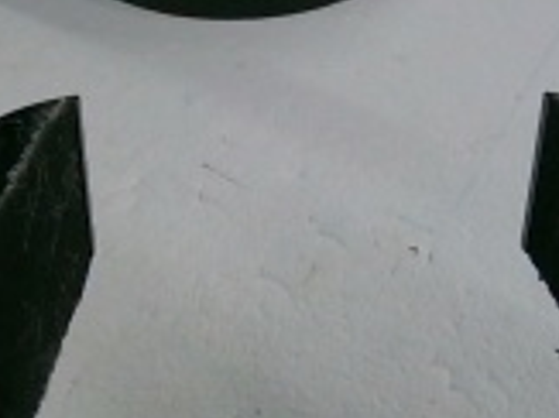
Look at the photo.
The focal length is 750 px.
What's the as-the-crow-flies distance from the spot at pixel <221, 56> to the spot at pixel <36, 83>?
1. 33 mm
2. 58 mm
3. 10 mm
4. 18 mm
2

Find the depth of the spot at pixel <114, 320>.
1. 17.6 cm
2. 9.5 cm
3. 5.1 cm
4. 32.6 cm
1

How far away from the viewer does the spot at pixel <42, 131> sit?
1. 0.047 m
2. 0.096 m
2

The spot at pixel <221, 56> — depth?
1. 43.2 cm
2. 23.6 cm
2

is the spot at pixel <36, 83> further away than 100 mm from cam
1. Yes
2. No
1

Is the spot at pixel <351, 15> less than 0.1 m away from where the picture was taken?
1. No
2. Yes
1

